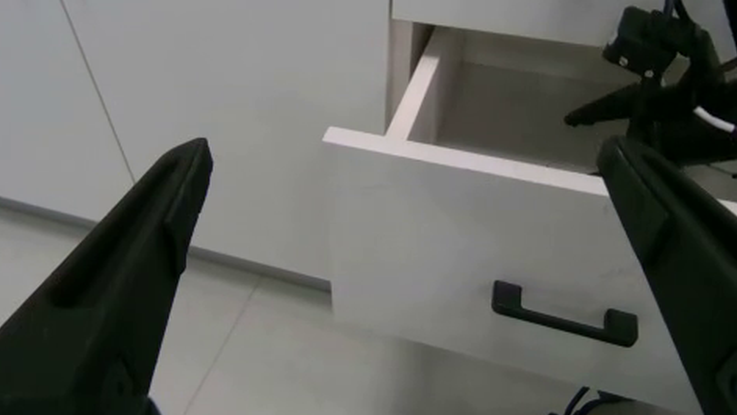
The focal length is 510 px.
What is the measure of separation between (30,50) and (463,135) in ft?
1.778

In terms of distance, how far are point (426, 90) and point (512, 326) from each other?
0.214 meters

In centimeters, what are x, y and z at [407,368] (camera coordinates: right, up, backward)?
(5.7, -23.4, -75.9)

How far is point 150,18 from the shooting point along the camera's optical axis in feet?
1.778

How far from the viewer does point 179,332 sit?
0.811 metres

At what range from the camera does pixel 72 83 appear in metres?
0.644

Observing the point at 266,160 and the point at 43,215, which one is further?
the point at 43,215

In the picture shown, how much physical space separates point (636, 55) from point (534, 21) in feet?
0.372

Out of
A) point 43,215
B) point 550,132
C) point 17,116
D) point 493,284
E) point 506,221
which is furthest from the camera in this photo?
point 43,215

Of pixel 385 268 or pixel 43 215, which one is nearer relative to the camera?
pixel 385 268

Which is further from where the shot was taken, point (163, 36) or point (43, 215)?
point (43, 215)

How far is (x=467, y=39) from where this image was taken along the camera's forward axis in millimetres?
680

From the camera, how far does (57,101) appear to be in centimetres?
67.1

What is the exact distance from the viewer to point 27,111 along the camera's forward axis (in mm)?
705

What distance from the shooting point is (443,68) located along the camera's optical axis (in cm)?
52.4

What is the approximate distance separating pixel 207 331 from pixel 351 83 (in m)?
0.485

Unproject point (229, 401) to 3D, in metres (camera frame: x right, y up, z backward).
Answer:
(-0.198, -0.275, -0.744)

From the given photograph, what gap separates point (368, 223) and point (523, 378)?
0.487m

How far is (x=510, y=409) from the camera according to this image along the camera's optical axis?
0.724m

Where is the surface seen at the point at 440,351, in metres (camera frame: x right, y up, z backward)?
(0.107, -0.213, -0.772)

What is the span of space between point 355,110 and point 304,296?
39.3 cm

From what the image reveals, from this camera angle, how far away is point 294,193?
0.653 m

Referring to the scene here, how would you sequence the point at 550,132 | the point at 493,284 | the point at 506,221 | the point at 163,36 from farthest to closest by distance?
the point at 550,132 > the point at 163,36 > the point at 493,284 > the point at 506,221
